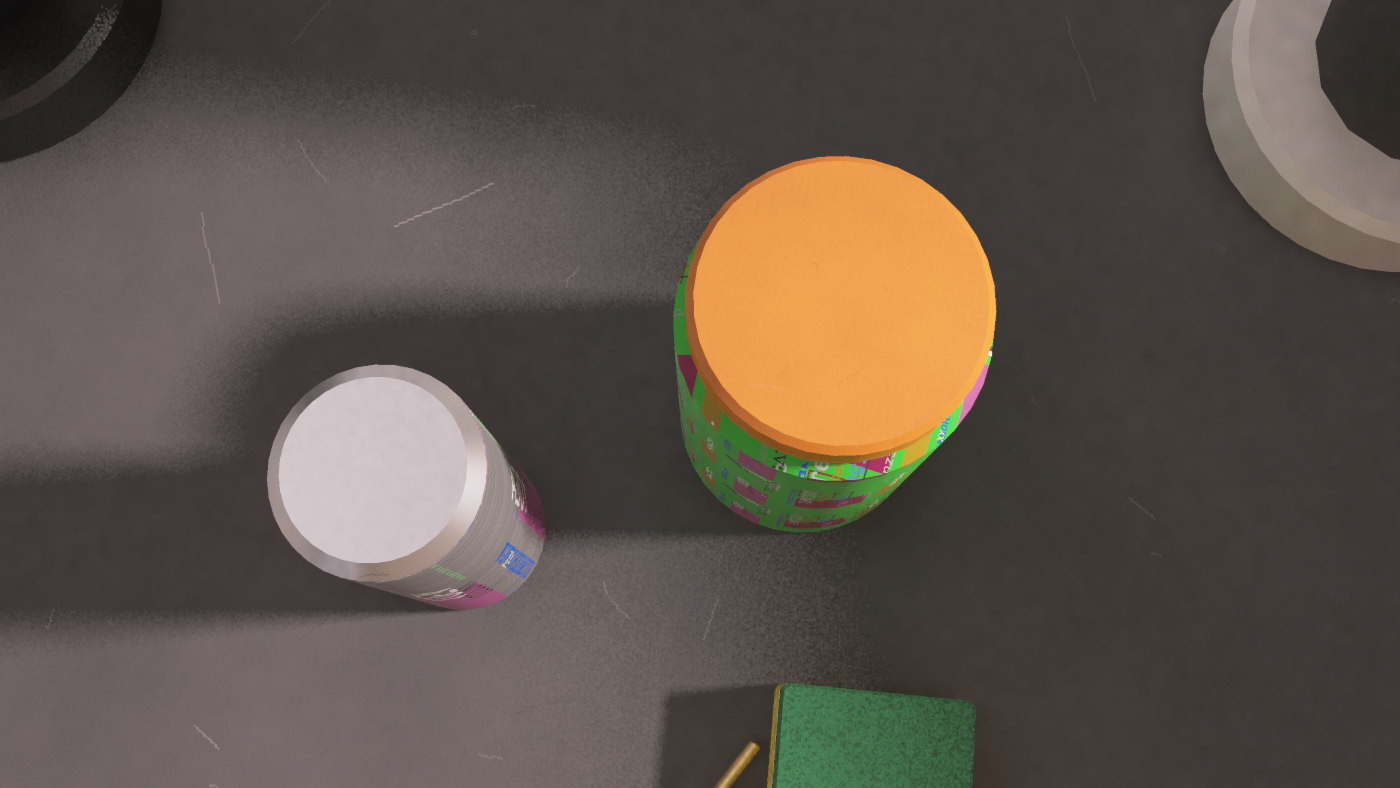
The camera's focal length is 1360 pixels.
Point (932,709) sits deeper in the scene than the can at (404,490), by 8.5 centimetres.
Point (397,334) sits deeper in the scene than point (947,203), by 14.0 centimetres.
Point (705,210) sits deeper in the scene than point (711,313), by 15.6 centimetres.
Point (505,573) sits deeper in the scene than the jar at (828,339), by 8.6 centimetres.
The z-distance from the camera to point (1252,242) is 47.6 centimetres.
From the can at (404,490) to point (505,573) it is 9.0 centimetres.
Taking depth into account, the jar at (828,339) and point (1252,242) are 22.8 centimetres apart.
